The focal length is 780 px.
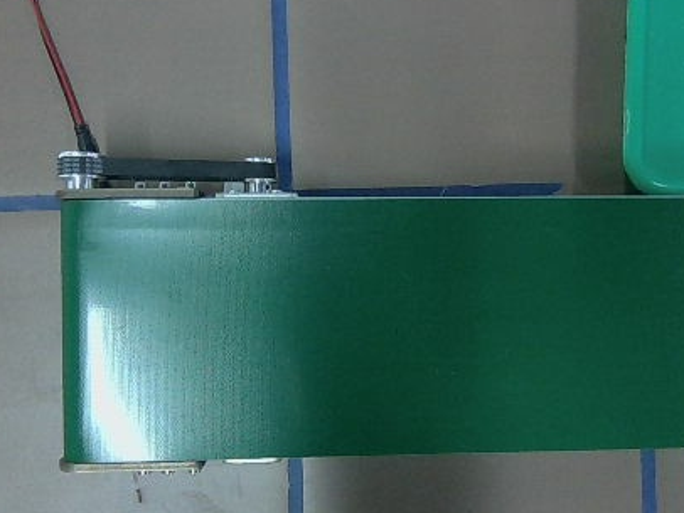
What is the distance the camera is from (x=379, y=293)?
448 millimetres

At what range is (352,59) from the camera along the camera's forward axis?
525 mm

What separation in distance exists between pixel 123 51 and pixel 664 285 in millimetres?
371

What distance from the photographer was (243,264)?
447 millimetres

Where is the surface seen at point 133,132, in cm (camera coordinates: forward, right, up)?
(52.0, -13.7, 8.2)

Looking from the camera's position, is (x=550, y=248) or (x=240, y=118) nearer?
(x=550, y=248)

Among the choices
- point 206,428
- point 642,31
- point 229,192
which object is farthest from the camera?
point 642,31

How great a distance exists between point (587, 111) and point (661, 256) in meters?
0.126

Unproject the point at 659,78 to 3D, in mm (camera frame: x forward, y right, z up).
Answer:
(529, 216, 122)

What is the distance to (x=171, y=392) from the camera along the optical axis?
444 mm

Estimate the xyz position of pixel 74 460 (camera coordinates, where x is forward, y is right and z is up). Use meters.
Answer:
(0.443, -0.151, -0.115)

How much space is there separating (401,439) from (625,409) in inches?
5.21

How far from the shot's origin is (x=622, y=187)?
52.8cm

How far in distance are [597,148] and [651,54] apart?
7.4 cm

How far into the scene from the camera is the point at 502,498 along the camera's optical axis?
1.716 feet

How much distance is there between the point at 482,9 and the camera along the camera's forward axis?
20.77 inches

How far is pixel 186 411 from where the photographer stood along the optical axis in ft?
1.457

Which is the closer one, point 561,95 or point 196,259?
point 196,259

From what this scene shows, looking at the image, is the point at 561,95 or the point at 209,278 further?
the point at 561,95

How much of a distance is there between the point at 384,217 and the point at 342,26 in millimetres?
154

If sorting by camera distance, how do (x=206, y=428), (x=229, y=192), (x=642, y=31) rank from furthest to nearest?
(x=642, y=31), (x=229, y=192), (x=206, y=428)

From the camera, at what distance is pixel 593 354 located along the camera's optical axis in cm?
45.0

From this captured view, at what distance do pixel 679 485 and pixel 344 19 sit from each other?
1.280 feet
